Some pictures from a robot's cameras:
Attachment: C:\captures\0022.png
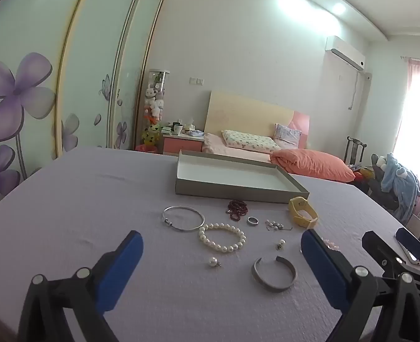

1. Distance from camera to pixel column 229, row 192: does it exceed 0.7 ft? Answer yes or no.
Yes
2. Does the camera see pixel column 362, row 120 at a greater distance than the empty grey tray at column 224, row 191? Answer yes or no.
Yes
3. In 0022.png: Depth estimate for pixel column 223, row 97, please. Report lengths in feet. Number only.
7.5
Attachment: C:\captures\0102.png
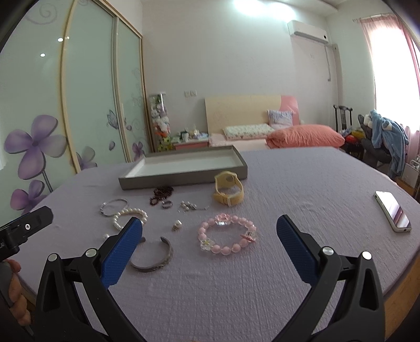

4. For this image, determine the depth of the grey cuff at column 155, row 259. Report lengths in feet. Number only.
0.6
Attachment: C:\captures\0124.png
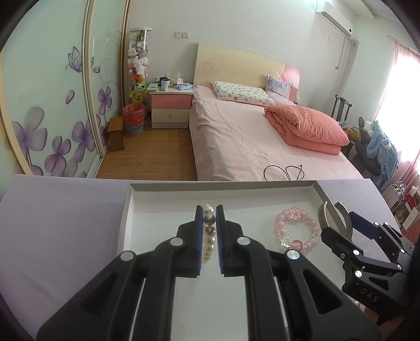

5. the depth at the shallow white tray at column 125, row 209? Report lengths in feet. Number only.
0.6
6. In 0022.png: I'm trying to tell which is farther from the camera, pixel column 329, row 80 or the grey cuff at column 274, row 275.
pixel column 329, row 80
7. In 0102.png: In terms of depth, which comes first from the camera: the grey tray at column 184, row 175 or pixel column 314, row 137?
grey tray at column 184, row 175
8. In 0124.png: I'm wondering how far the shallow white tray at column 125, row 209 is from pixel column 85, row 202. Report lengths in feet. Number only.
0.3
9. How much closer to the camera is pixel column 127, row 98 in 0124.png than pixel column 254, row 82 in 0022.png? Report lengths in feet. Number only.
2.1
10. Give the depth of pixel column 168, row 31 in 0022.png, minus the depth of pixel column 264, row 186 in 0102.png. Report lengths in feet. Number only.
5.1
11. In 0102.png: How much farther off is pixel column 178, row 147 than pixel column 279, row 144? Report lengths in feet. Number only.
2.4
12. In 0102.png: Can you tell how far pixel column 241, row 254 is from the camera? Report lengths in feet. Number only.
0.6
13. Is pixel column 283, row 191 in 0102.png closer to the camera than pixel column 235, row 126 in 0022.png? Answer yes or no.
Yes
